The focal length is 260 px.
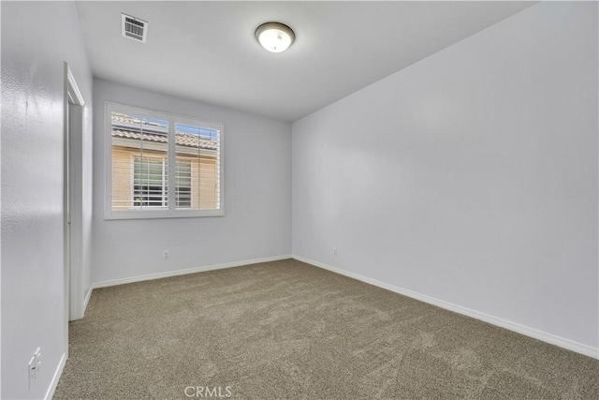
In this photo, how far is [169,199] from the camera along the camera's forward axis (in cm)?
397

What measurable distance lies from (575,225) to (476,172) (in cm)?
82

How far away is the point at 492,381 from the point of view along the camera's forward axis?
171 cm

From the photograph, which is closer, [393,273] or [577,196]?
[577,196]

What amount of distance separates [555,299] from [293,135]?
173 inches

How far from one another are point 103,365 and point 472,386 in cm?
248

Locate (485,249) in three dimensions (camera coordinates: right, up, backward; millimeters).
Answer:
(1786, -477, -2529)

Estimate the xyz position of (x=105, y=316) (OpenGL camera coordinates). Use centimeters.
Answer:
(-193, -115, -262)

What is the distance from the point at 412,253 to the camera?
3156mm

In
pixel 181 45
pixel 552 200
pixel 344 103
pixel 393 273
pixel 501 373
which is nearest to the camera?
pixel 501 373

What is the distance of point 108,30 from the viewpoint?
2.50 meters

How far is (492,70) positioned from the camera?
2461 millimetres

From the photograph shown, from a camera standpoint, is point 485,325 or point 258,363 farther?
point 485,325

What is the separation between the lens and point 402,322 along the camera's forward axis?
2.50m

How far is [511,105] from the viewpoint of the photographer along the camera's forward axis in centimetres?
235

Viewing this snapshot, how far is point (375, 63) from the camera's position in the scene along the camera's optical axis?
3115 mm

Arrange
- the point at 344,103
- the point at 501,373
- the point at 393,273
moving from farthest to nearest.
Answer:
the point at 344,103
the point at 393,273
the point at 501,373

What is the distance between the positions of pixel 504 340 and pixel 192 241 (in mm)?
3981

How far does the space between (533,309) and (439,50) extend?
2.66 m

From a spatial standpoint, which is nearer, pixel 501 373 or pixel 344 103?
pixel 501 373

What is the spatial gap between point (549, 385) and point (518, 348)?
16.6 inches

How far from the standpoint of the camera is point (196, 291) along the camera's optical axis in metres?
3.33

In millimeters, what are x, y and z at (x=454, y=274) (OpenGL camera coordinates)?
(1629, -787, -2766)
